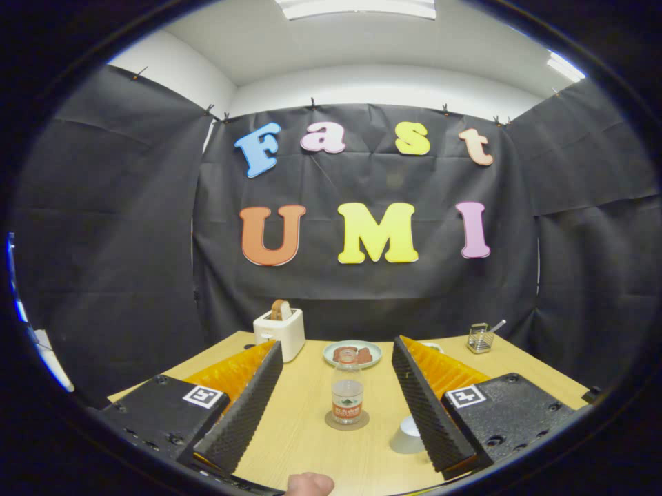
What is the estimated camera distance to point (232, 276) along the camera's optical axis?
0.810 metres

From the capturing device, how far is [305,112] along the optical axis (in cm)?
74.2

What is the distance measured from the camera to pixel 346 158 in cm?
72.9

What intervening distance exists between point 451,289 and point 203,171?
1118 mm

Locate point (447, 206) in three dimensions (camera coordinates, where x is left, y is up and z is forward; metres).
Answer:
(-0.404, 0.172, 0.706)

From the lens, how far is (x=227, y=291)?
825 mm

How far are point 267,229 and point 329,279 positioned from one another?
29.7cm

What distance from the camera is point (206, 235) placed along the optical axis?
80.2 centimetres

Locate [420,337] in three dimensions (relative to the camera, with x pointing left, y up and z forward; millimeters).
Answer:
(-351, -404, 775)

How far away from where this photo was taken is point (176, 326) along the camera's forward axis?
0.778 metres

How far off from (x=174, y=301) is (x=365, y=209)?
2.949 ft

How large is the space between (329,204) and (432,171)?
0.394m

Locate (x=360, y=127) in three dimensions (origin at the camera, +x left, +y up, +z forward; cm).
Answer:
(-10.6, 50.9, 71.6)

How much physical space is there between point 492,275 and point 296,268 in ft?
2.423

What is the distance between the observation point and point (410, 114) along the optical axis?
0.690m

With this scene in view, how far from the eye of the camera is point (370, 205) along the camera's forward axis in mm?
737

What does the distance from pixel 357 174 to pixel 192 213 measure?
691 millimetres

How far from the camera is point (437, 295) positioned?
2.436ft
